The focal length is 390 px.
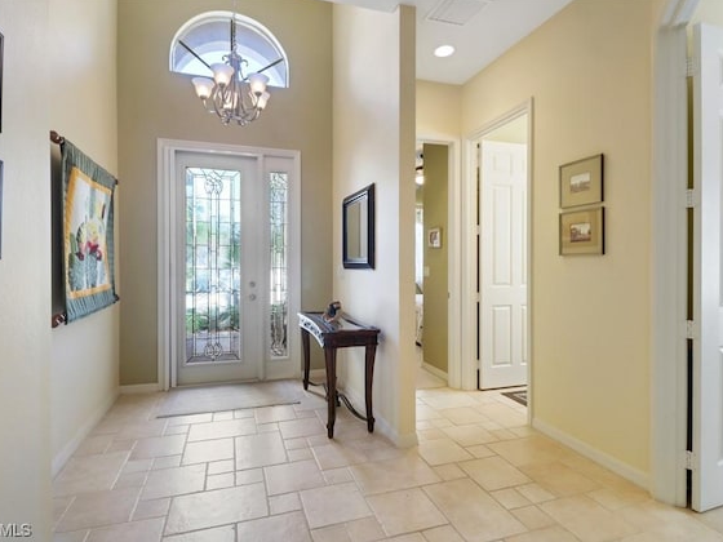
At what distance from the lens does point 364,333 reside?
9.73 feet

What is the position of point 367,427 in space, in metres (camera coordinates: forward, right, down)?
(3.04, 0.04, 1.23)

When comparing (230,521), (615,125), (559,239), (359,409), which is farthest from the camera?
(359,409)

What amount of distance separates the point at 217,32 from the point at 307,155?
1665 mm

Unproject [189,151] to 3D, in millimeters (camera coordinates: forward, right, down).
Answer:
(4041, -1821, -1261)

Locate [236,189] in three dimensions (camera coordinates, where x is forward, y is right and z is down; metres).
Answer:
(4.25, -1.38, -0.91)

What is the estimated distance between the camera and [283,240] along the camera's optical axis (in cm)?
440

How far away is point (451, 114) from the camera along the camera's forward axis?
13.1 ft

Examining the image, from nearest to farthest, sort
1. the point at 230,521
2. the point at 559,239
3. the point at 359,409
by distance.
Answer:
the point at 230,521 → the point at 559,239 → the point at 359,409

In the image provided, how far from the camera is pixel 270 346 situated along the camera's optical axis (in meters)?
4.36

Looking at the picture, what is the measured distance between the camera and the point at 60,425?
2.41 meters

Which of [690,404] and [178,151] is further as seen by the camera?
[178,151]

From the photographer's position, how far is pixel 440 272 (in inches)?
172

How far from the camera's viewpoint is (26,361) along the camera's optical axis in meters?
1.43

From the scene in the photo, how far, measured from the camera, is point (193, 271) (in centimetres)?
411

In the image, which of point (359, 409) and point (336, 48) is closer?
point (359, 409)

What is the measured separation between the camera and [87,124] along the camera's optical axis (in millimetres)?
2917

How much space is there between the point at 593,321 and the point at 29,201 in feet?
10.0

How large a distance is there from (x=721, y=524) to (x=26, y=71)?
3.65 meters

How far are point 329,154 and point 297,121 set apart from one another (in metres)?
0.50

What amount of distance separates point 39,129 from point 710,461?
3.50 m

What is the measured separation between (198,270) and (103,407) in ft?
4.99

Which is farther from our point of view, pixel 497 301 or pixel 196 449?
pixel 497 301
